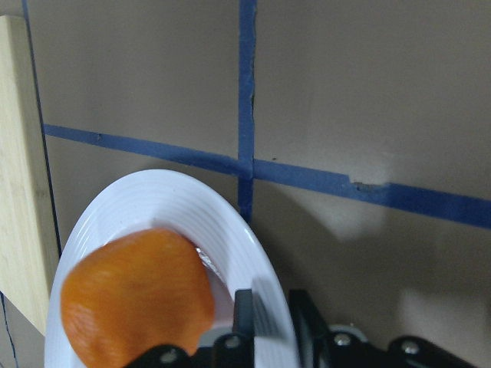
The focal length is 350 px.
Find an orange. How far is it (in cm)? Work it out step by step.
Pixel: (136, 295)
Edge pixels: (61, 312), (208, 284)
Size in the image = √((208 - 61)² + (312 - 284)²) = 150 px
Actual size ≈ 7.0 cm
Depth = focal length · actual size / size in the image = 350 · 7.0 / 150 = 16.3 cm
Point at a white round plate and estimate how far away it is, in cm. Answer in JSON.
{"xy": [149, 198], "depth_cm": 20.3}
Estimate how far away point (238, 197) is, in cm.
18.5
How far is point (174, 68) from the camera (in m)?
0.195
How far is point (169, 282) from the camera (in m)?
0.168
